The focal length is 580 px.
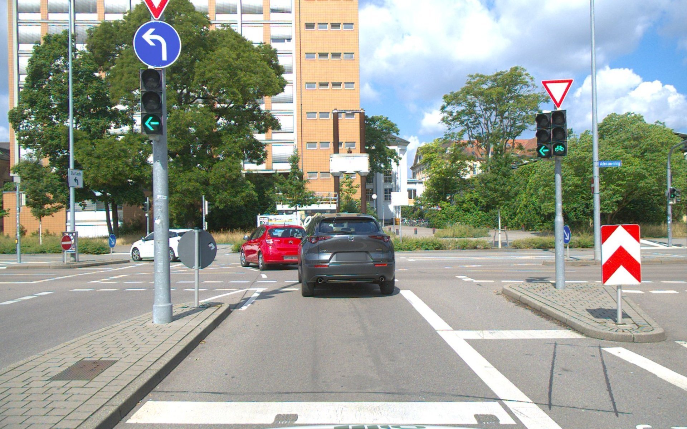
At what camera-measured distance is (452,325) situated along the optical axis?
8.04 m

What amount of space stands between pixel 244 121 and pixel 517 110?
27.8 metres

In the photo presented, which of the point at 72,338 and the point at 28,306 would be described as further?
the point at 28,306

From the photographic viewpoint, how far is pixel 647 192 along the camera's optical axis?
134ft

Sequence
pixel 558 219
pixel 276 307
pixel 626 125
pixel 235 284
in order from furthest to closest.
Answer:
pixel 558 219 → pixel 626 125 → pixel 235 284 → pixel 276 307

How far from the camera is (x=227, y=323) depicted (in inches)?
324

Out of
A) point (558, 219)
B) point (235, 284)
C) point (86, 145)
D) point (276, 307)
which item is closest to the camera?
point (276, 307)

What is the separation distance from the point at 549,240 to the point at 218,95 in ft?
89.5

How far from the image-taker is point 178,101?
50472 millimetres

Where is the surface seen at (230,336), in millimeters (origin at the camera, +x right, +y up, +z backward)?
(-1504, -1516, -7324)

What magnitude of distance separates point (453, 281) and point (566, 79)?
4875 mm

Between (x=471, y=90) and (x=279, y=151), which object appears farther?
(x=279, y=151)

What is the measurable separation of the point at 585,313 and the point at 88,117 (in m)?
50.7

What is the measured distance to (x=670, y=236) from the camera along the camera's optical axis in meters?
32.2

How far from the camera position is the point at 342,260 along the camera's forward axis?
10.3 m

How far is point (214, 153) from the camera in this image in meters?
47.4

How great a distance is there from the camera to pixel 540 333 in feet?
24.6

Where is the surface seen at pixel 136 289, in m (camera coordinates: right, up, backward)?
(-4.78, -1.68, -13.00)

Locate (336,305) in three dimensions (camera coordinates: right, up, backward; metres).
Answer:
(-0.22, -1.53, -9.88)

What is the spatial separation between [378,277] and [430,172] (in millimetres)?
62482

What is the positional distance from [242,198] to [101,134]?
44.0ft

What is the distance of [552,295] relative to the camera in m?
9.79

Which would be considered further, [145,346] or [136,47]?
[136,47]
